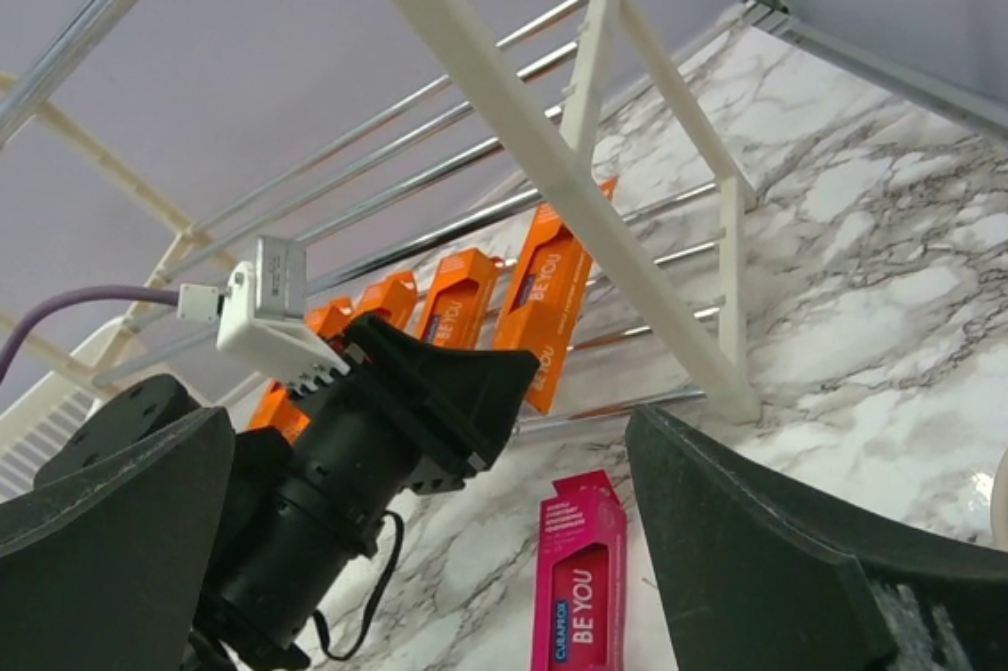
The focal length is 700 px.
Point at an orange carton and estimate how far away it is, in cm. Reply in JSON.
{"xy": [549, 280], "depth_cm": 44.4}
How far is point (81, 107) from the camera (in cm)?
64.8
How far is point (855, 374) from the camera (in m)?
0.365
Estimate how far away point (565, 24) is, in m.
0.661
